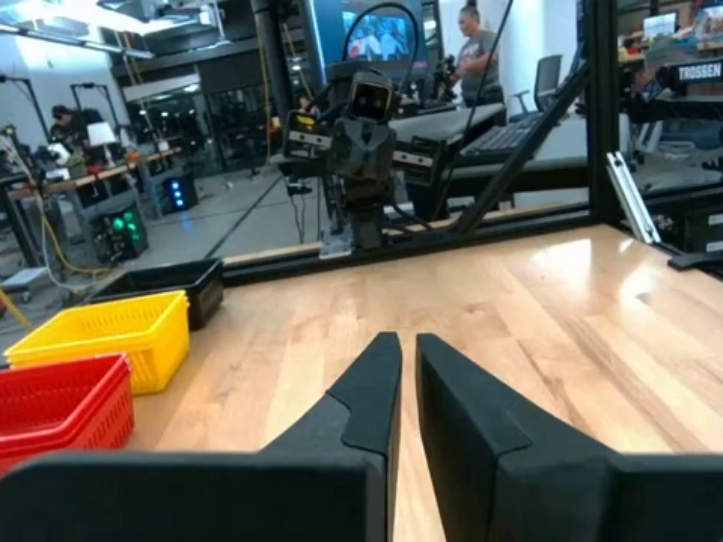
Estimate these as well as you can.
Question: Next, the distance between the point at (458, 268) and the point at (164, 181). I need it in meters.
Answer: 4.41

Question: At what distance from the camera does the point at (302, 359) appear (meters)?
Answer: 0.51

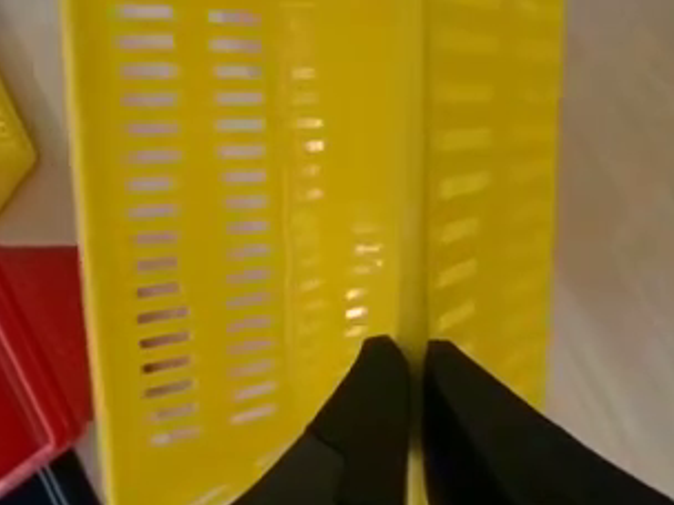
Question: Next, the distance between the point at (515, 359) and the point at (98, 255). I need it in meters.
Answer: 0.11

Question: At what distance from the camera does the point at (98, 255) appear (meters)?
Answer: 0.18

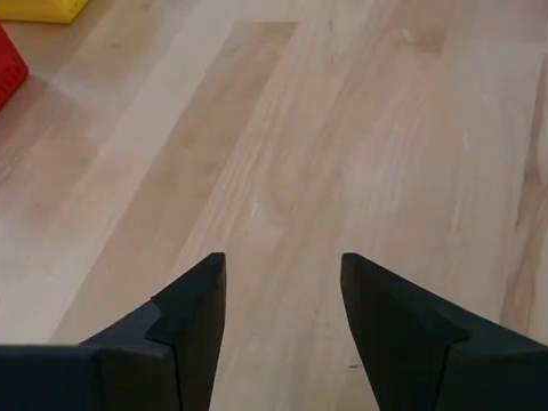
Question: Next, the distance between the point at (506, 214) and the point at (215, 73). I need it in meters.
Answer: 0.19

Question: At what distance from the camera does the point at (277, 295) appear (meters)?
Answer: 0.17

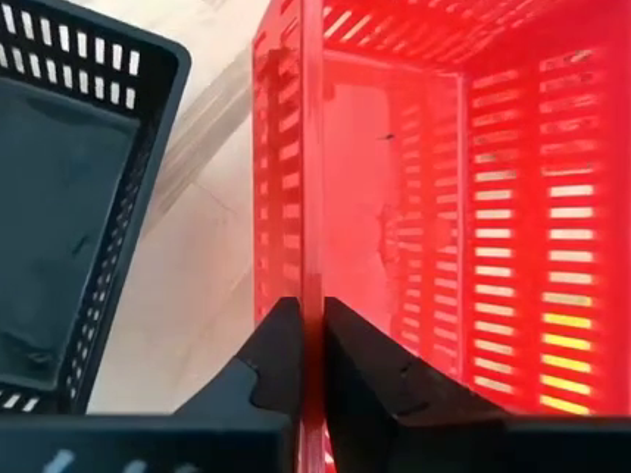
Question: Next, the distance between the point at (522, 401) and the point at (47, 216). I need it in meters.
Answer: 0.20

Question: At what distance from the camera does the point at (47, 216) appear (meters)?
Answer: 0.20

